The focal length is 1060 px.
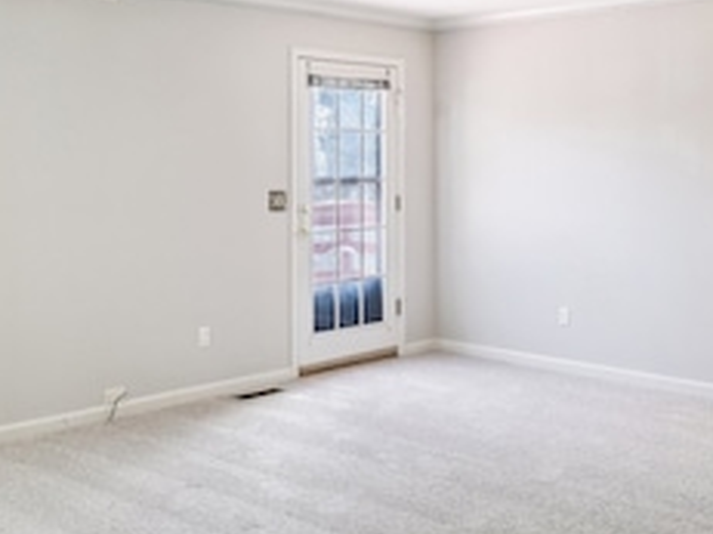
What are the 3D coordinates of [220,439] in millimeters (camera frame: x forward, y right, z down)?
(5477, -667, 838)

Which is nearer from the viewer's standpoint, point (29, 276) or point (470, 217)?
point (29, 276)

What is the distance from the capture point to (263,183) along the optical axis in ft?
21.7

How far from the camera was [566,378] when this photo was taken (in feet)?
22.4

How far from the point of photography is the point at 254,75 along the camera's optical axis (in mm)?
6471

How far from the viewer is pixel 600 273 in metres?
6.73

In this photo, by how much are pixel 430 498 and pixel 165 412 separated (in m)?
2.08

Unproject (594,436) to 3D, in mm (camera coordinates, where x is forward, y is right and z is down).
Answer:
(5420, 1201, 835)

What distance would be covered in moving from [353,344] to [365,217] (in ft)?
2.82

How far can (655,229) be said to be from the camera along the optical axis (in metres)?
6.41

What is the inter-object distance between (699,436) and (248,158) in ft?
9.95

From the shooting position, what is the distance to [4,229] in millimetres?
5417

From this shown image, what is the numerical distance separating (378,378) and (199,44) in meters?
2.37

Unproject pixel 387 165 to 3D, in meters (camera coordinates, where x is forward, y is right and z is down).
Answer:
(7.37, 0.22, -0.72)

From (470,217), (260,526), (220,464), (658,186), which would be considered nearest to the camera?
(260,526)

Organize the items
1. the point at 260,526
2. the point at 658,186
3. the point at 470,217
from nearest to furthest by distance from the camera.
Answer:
1. the point at 260,526
2. the point at 658,186
3. the point at 470,217

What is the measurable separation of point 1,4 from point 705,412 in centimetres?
431

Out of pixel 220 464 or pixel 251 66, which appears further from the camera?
pixel 251 66

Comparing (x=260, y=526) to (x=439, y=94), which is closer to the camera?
(x=260, y=526)

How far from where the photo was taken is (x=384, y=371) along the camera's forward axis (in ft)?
23.1

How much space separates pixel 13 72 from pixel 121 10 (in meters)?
0.74

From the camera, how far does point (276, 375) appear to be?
22.2 feet

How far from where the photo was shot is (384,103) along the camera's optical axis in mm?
7320
